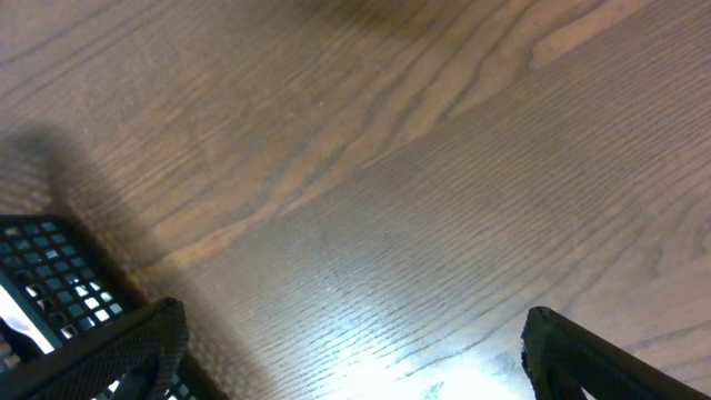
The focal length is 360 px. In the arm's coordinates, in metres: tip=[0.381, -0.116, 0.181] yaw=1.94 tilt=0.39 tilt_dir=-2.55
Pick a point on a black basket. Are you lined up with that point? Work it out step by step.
Black basket: pixel (72, 296)
Spot straight below the gripper: (375, 230)
Offset right in the picture ≈ -0.222 m
Offset up in the picture ≈ -0.047 m
Picture right, in the arm's axes = (cos(yaw), sin(yaw)) = (cos(1.94), sin(1.94)) = (-0.361, 0.933)
Picture up, in the arm's axes = (-sin(yaw), cos(yaw)) = (-0.933, -0.361)
Move = offset right * picture right + offset up * picture up = -0.222 * (-0.361, 0.933) + (-0.047) * (-0.933, -0.361) = (0.124, -0.190) m
Target = tip + move = (0.381, -0.116) + (0.124, -0.190) = (0.505, -0.306) m
Length of the move = sqrt(0.124^2 + (-0.190)^2) = 0.227 m
Lined up (within 0.02 m)? 0.227 >= 0.02, so no
